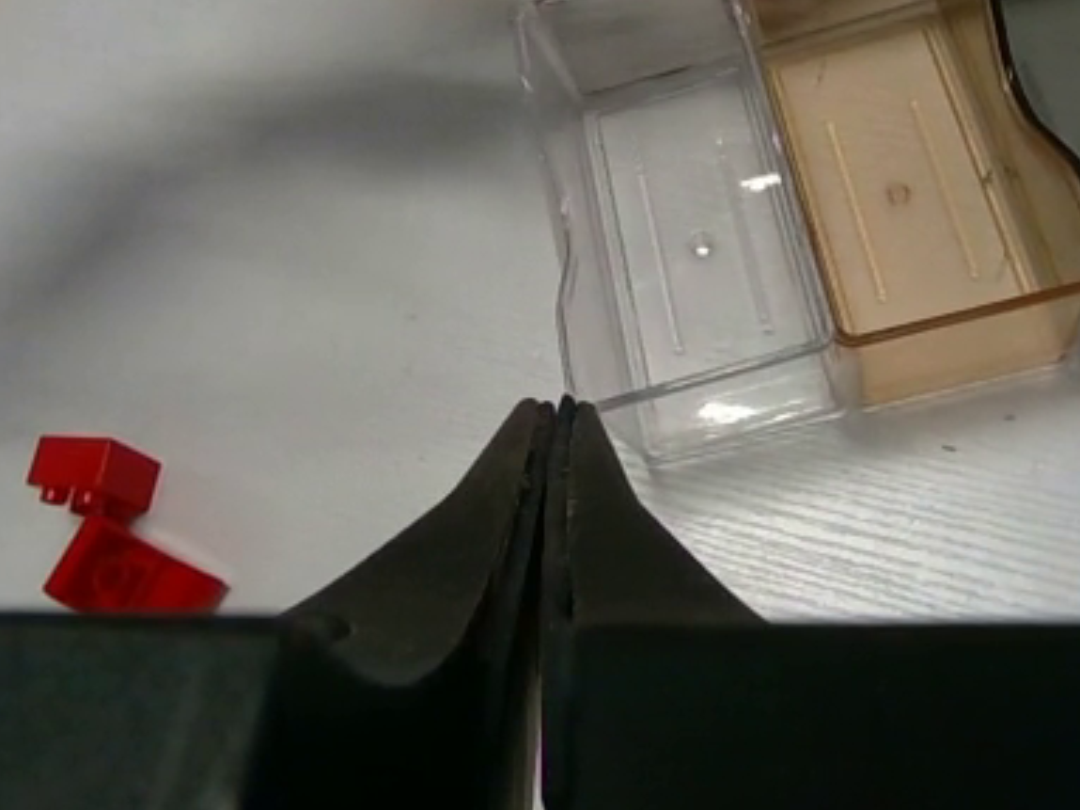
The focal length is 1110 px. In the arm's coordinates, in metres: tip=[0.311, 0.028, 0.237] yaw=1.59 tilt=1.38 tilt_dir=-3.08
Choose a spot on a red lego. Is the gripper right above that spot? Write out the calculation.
Red lego: at (100, 475)
Where the gripper would land: (747, 691)
Gap right in the picture ≈ -0.225 m
Gap up in the picture ≈ 0.075 m
Picture right, in the arm's axes = (cos(yaw), sin(yaw)) = (cos(1.59), sin(1.59)) = (-0.019, 1.000)
Picture up, in the arm's axes = (-sin(yaw), cos(yaw)) = (-1.000, -0.019)
Move = gap right × picture right + gap up × picture up = -0.225 × (-0.019, 1.000) + 0.075 × (-1.000, -0.019) = (-0.071, -0.226) m
Goal = tip + move = (0.311, 0.028) + (-0.071, -0.226) = (0.240, -0.198) m
Distance to move = √((-0.071)² + (-0.226)²) = 0.237 m
Lined up (within 0.02 m)? 0.237 ≥ 0.02, so no
